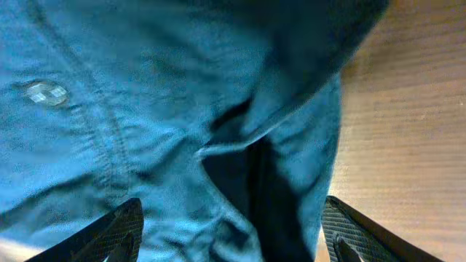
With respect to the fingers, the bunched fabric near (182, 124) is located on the left.
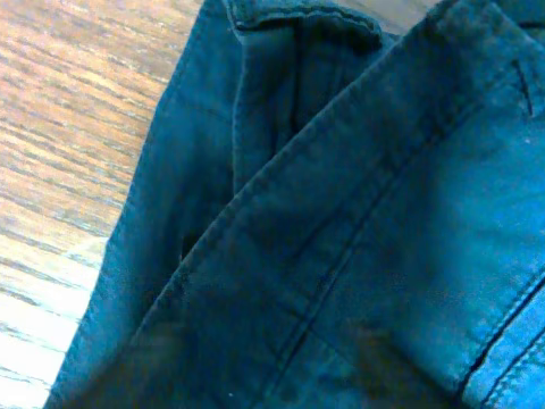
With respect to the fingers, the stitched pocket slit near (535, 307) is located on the right.
